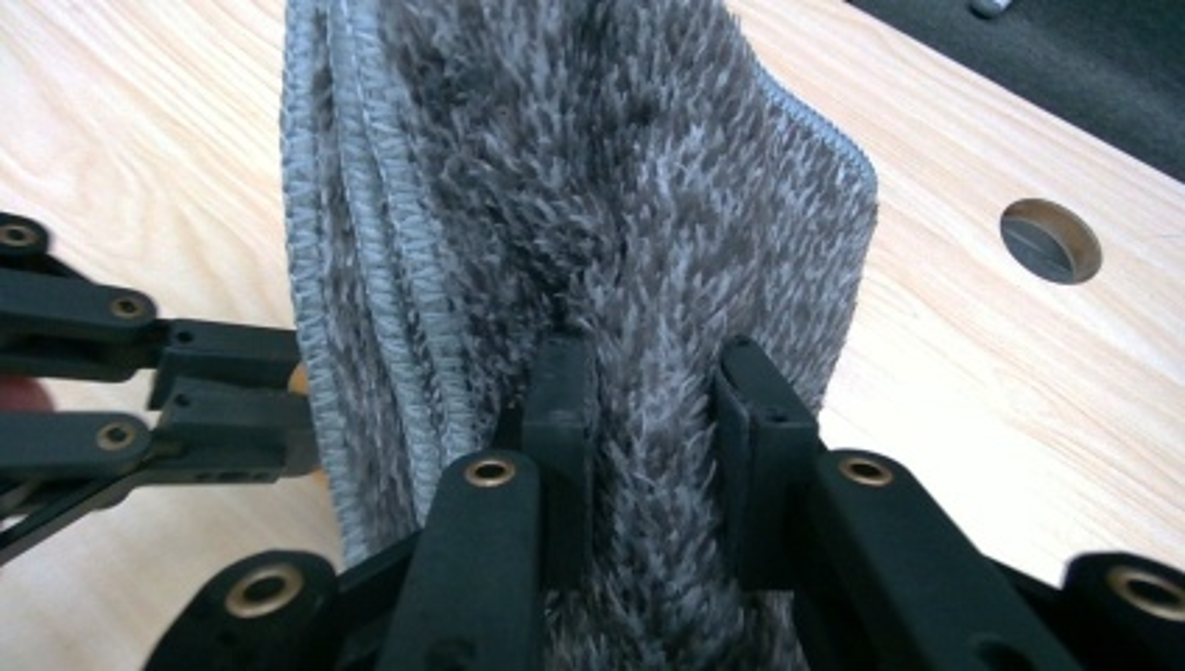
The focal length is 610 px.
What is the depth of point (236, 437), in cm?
14.7
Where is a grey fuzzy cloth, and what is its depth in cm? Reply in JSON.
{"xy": [585, 180], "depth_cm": 8.7}
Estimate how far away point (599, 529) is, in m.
0.082
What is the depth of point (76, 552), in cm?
20.9
